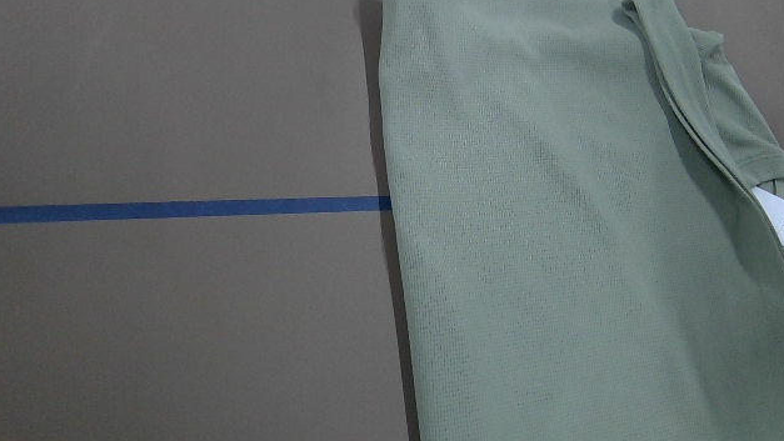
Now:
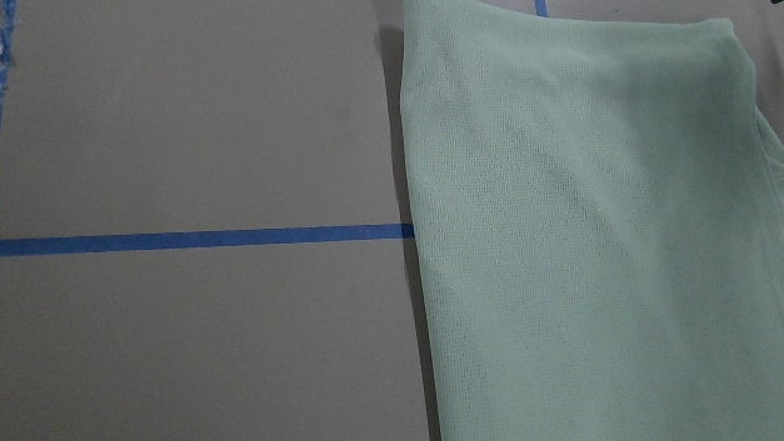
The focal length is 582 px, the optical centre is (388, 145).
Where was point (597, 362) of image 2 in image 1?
[574, 334]
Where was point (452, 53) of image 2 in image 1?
[431, 24]
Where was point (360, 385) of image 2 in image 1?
[336, 356]
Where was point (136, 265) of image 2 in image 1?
[107, 235]
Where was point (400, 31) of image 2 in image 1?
[379, 2]
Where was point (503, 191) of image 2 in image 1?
[482, 164]
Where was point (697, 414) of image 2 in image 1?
[673, 385]
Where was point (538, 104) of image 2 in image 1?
[519, 76]
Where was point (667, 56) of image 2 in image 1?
[649, 30]
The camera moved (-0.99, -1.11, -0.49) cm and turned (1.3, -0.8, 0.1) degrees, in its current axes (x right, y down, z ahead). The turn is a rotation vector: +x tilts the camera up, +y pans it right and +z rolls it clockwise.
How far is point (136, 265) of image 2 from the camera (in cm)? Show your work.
Match in image 1: (107, 235)
Lens distortion: small
Without the rotation = (107, 235) rotated by (-1.3, 0.8, -0.1) degrees = (116, 248)
Disparity in x = 116 − 136 = -20 px
Pixels from centre = 116 − 388 = -272 px
Depth = (focal length × move right − pixels from centre × move ahead) / disparity = (582 × (-0.99) − (-272) × (-0.49)) / (-20) = (-576.18 − 133.28) / (-20) = -709.46 / (-20) = 35.5 cm
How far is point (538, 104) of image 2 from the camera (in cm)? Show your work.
Match in image 1: (519, 76)
Lens distortion: small
Without the rotation = (519, 76) rotated by (-1.3, 0.8, -0.1) degrees = (527, 89)
Disparity in y = 89 − 104 = -15 px
Pixels from centre = 89 − 145 = -56 px
Depth = (focal length × move down − pixels from centre × move ahead) / disparity = (582 × (-1.11) − (-56) × (-0.49)) / (-15) = (-646.02 − 27.44) / (-15) = -673.46 / (-15) = 44.9 cm
